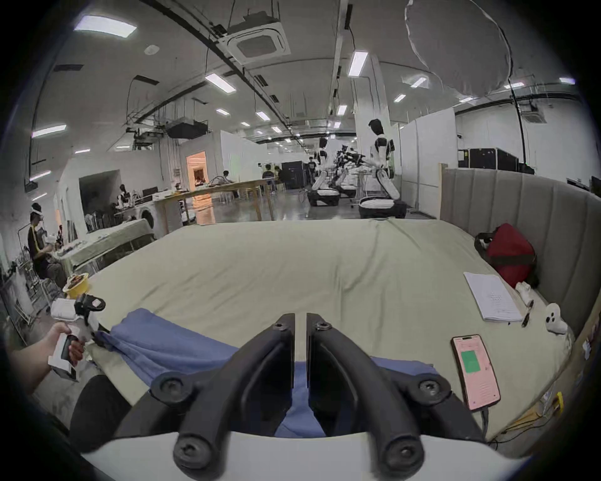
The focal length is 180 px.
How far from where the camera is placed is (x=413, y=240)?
67.5cm

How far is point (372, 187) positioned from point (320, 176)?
2129 mm

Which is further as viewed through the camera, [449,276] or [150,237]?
[150,237]

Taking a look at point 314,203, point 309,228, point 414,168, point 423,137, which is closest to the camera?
point 309,228

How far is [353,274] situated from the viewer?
49.4cm

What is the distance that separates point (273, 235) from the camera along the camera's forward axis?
889 millimetres

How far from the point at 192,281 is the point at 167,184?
8076mm

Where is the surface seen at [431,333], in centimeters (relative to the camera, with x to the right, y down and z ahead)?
(25.8, 18.3, 25.5)

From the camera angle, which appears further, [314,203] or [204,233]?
[314,203]

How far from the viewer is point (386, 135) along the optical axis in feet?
6.62

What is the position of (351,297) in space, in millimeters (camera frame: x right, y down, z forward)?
(123, 136, 400)

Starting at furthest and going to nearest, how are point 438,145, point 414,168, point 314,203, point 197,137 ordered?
point 197,137 → point 314,203 → point 414,168 → point 438,145

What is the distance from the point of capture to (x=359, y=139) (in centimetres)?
494.9

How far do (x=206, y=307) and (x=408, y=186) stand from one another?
3863 millimetres

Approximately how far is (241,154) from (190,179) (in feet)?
8.48

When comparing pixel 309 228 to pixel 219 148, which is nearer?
pixel 309 228

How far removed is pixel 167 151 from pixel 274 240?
8135 mm

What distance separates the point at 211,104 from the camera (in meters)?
6.17

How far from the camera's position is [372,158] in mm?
2082

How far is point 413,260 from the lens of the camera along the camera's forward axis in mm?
527

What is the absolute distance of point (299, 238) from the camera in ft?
2.71

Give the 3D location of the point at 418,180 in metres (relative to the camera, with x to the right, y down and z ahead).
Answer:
(2.175, -1.120, 2.699)

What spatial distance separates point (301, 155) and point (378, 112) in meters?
3.80
